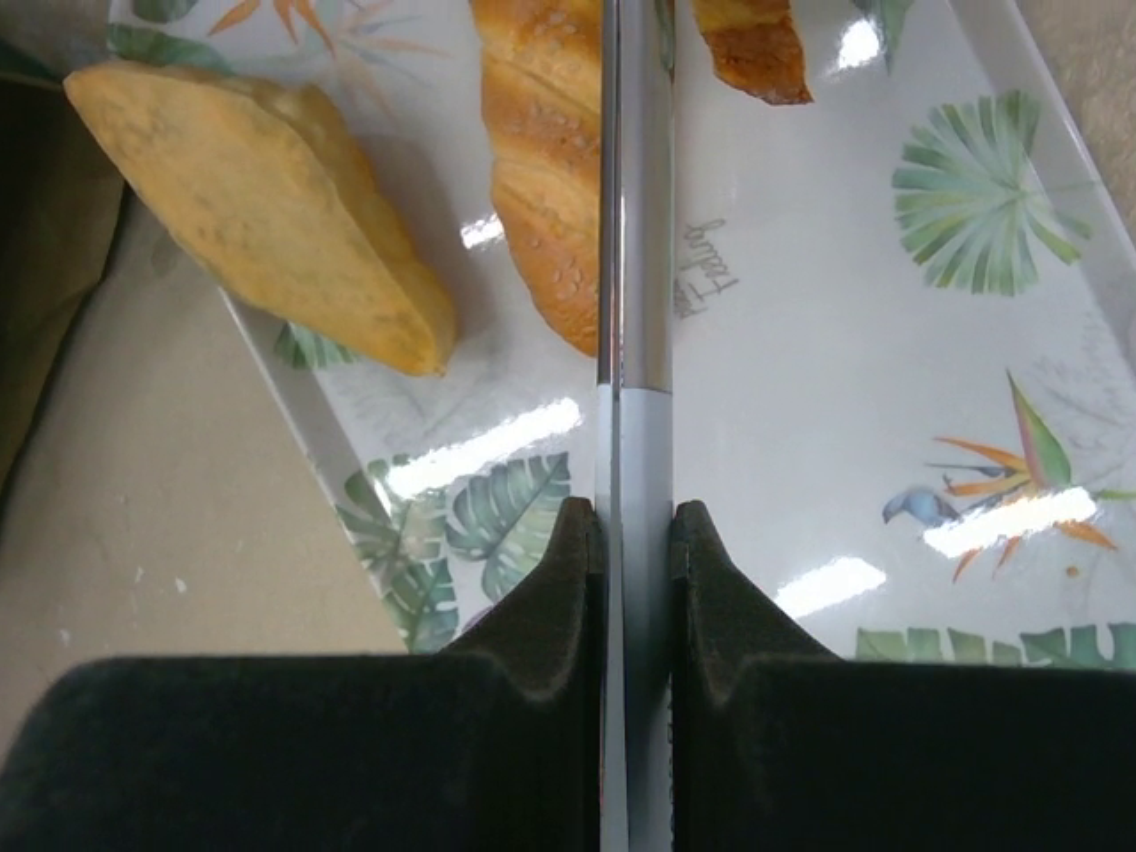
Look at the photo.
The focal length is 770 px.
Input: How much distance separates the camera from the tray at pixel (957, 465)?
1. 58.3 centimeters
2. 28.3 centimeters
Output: 2
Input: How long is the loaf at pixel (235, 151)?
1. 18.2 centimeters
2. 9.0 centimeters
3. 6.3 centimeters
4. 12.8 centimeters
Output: 4
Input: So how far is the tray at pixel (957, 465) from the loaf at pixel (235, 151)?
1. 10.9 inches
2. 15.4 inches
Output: 1
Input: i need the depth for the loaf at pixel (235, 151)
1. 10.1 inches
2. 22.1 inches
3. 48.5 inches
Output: 1
